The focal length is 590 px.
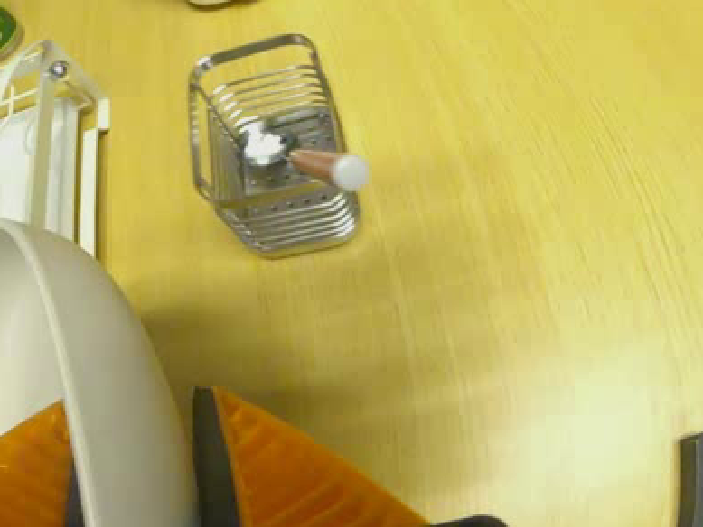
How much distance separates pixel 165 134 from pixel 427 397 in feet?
0.94

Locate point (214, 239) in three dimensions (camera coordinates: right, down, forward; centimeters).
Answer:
(-8.9, -1.8, 38.1)

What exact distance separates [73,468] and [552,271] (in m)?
0.28

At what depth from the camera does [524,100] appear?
1.178ft

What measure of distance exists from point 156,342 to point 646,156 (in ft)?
1.09

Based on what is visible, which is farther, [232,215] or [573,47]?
[573,47]

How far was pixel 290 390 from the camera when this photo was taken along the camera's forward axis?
33.6cm

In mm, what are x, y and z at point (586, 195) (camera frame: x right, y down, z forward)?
(141, -38, 330)

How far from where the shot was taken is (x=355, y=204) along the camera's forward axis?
0.34m

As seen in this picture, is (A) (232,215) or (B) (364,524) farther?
(A) (232,215)

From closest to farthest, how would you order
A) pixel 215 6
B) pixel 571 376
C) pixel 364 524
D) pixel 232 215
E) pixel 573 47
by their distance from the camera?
pixel 364 524
pixel 571 376
pixel 232 215
pixel 573 47
pixel 215 6

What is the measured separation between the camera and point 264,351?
348 mm

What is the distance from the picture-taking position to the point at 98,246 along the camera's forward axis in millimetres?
399

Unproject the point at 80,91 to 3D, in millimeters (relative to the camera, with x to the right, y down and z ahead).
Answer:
(-213, -157, 416)

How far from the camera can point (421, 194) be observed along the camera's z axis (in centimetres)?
35.7

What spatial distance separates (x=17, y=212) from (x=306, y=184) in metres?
0.25

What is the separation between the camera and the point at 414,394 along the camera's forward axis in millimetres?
318

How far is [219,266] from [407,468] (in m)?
0.19

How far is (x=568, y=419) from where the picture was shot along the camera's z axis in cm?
29.2

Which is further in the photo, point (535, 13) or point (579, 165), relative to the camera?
point (535, 13)

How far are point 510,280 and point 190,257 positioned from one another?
20.4 centimetres

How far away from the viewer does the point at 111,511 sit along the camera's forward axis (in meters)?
0.09

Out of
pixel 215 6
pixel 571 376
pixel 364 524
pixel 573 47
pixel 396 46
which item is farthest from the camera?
pixel 215 6
